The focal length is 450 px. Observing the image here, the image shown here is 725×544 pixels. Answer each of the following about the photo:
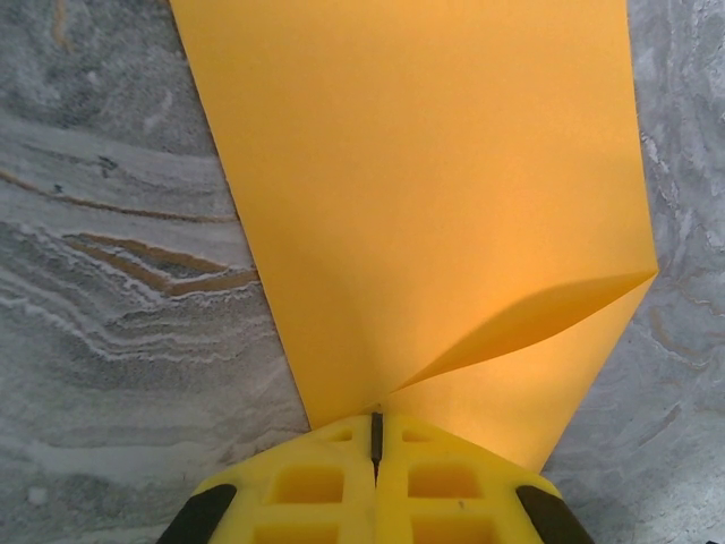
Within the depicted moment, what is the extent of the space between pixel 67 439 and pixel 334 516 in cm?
4.2

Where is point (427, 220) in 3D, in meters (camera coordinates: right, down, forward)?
(0.011, -0.010, 0.086)

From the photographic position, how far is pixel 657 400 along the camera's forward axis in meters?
0.15

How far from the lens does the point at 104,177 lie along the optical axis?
61 millimetres

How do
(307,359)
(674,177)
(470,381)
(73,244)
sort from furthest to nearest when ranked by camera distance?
1. (674,177)
2. (470,381)
3. (307,359)
4. (73,244)

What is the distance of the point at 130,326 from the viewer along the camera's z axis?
0.07m

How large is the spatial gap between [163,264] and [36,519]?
1.70 inches

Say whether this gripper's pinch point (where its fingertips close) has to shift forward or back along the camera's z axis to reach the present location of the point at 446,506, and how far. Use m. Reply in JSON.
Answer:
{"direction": "back", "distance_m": 0.034}

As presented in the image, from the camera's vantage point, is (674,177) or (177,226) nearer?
(177,226)

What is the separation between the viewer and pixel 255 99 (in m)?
0.07

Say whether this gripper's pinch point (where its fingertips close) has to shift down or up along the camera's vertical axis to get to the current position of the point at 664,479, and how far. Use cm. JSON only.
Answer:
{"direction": "down", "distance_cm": 4.3}

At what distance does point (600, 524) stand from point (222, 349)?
148 mm

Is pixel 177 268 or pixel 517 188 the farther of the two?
pixel 517 188

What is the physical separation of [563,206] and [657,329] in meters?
0.07

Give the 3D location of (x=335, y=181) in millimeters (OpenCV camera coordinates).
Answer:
(-5, -15, 76)

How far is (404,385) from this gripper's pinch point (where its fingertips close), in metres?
0.01

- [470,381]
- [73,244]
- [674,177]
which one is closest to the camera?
[73,244]

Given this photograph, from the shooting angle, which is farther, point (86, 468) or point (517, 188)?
point (517, 188)

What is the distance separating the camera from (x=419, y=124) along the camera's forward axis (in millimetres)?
81

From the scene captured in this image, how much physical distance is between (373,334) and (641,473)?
0.13m

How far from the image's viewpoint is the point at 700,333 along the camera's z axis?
154mm

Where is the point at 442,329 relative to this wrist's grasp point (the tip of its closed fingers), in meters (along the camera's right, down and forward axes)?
(0.014, -0.023, 0.001)

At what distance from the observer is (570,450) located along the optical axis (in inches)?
5.16

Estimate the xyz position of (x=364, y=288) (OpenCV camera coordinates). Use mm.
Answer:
(-1, 3, 83)

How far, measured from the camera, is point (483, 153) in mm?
89

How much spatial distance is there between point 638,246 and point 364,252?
8.8cm

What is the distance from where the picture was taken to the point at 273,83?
6.8 cm
